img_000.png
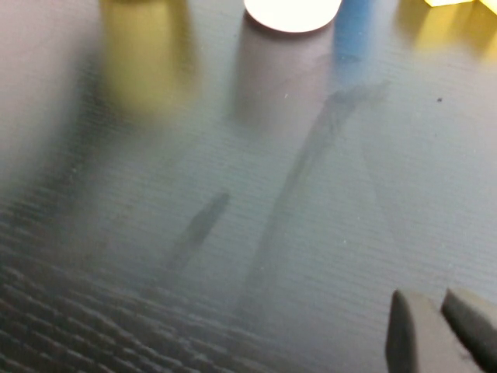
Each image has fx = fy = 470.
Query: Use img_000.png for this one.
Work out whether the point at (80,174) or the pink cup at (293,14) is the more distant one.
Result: pink cup at (293,14)
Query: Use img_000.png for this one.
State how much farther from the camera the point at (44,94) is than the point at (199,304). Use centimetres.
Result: 6.2
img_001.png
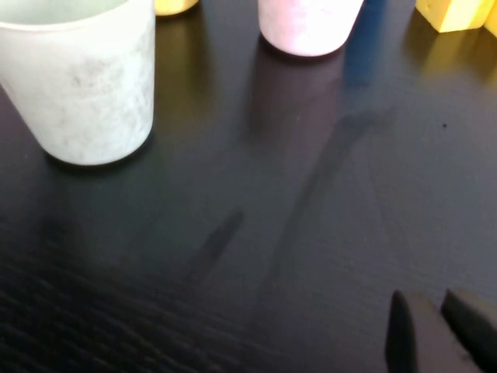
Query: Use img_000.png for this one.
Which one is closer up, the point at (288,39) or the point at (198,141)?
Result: point at (198,141)
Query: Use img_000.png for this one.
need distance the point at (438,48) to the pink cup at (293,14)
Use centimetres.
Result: 9.1
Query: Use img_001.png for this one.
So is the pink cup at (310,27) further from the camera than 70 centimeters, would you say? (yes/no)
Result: No
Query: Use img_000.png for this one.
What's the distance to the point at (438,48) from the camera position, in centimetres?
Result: 28.5
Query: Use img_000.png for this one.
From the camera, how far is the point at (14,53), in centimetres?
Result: 26.1
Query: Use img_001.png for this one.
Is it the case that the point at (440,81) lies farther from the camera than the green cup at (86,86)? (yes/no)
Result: Yes
